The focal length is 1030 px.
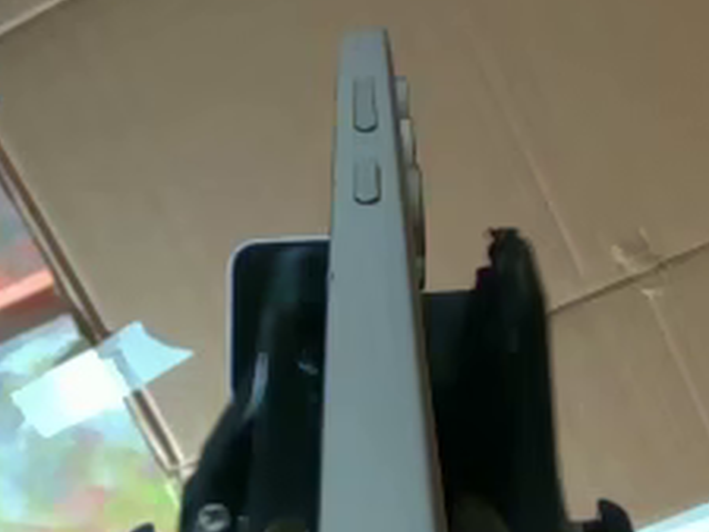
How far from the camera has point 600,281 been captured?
0.794 meters

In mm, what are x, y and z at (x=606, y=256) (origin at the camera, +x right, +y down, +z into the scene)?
(193, -8, 787)

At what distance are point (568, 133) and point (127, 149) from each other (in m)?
0.338

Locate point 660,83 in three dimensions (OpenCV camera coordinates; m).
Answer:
(0.224, -0.134, 0.743)

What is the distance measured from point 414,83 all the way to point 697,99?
20.8 centimetres

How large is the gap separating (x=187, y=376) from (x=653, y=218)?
39.1cm

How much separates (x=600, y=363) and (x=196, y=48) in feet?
1.304

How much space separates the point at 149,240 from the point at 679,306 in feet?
1.368

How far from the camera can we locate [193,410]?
2.806ft

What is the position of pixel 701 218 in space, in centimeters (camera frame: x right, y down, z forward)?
(26.1, -3.6, 77.2)

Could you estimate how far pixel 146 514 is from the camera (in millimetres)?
890

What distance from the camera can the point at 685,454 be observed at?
32.66 inches

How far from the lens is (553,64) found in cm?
74.5

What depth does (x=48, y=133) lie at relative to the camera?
0.794 meters

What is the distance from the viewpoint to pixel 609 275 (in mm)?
792

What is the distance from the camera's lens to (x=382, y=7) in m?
0.742

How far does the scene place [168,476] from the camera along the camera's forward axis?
87.8 cm
